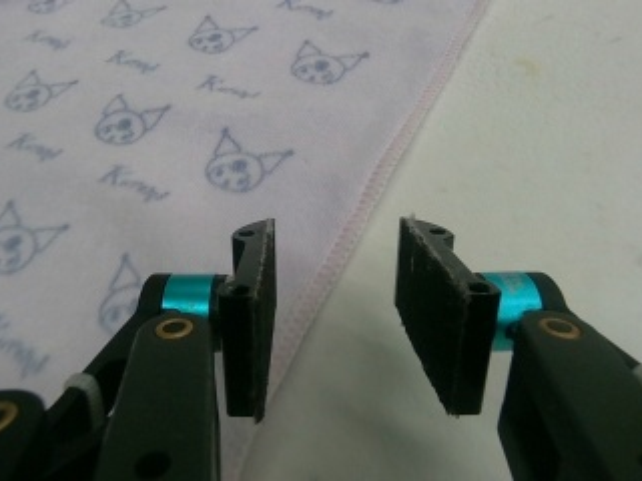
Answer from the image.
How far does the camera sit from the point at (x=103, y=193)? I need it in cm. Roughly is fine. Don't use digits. fourteen centimetres
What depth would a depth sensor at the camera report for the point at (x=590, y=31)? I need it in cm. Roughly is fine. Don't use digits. eighteen centimetres
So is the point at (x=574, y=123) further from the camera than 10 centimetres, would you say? yes
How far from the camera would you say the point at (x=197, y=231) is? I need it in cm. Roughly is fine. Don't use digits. twelve centimetres
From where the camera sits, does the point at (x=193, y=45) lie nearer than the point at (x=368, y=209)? no
